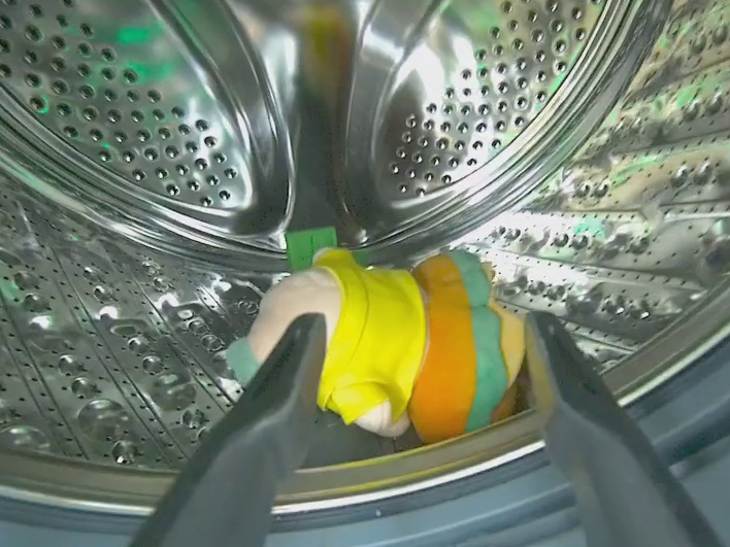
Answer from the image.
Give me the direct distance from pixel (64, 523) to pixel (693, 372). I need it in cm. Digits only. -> 22.7
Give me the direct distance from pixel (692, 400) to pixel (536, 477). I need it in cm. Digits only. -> 6.7
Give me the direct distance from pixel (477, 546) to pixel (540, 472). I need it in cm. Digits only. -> 3.8
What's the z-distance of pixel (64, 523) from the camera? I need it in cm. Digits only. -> 17.9
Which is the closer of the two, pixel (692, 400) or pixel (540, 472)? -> pixel (692, 400)
